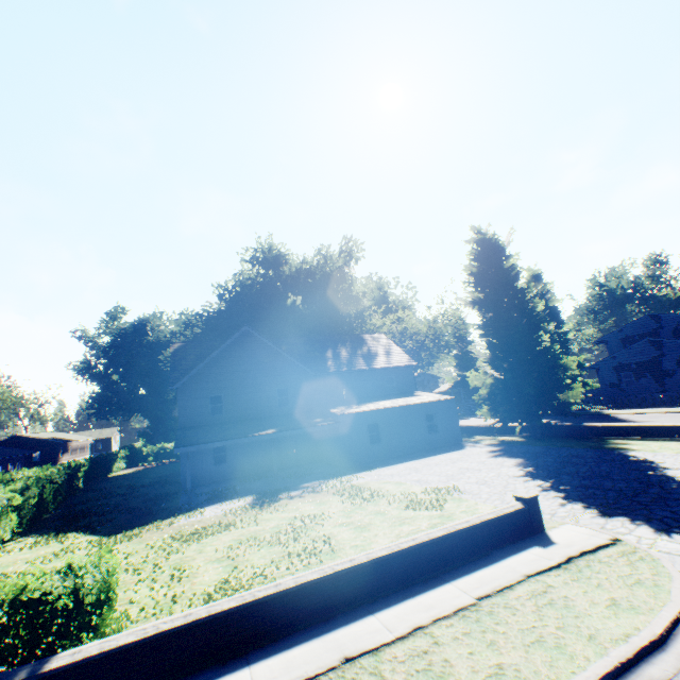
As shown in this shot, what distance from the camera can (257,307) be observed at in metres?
44.0

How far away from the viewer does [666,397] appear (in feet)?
98.2

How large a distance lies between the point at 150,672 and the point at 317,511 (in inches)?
337

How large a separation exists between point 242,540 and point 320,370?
18065mm

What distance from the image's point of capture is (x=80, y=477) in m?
27.4

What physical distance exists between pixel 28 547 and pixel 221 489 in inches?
341

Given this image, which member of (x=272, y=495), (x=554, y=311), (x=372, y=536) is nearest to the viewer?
(x=372, y=536)

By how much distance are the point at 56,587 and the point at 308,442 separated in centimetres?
2185

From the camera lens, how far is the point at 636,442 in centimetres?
1795

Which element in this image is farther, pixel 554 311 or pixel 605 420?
pixel 554 311

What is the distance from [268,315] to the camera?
4609 cm

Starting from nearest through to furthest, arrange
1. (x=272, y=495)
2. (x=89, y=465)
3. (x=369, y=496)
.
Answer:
(x=369, y=496)
(x=272, y=495)
(x=89, y=465)

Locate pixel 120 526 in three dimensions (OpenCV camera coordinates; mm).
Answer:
(-9871, 8389, 15297)

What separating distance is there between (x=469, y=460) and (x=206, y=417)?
17.9 meters

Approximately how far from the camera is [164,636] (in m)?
5.48

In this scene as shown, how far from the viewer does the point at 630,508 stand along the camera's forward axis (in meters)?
9.58

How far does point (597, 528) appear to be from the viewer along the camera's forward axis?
8.45 metres

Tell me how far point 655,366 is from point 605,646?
134ft

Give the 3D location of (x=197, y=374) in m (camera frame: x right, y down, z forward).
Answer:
(-10.57, 2.55, 25.16)

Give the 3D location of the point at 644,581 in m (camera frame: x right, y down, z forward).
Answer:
(5.48, 4.35, 6.12)

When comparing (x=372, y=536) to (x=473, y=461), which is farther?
(x=473, y=461)

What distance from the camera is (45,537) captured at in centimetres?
1525

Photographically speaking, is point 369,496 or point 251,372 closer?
point 369,496
